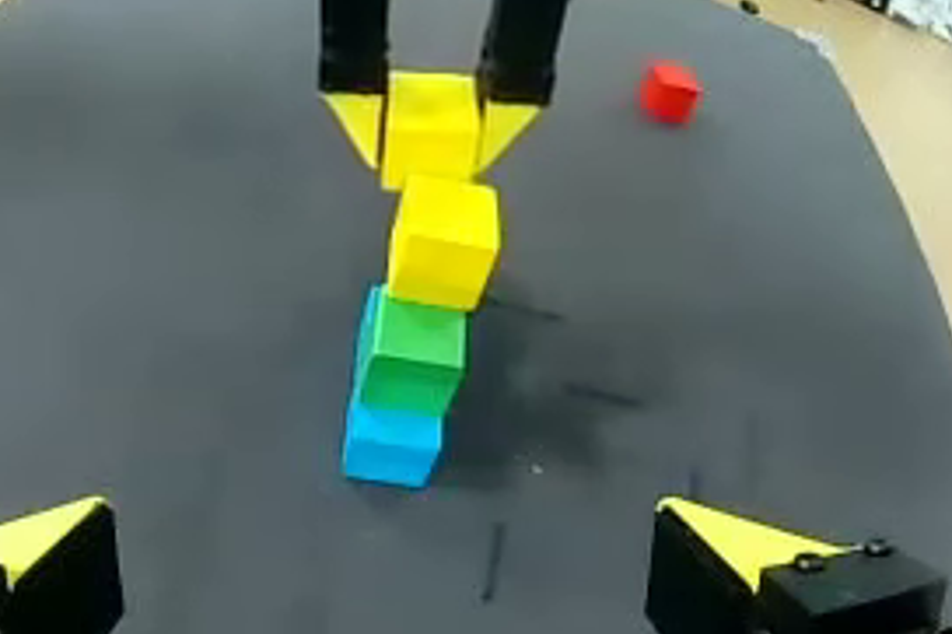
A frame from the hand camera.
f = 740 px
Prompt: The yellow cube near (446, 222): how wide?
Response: Close to 3.2 centimetres.

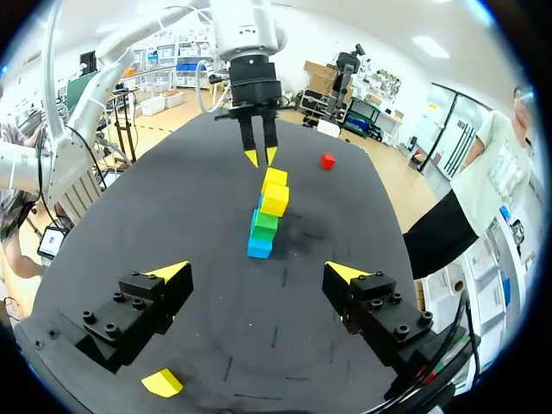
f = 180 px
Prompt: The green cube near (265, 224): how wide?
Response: Close to 3.1 centimetres.

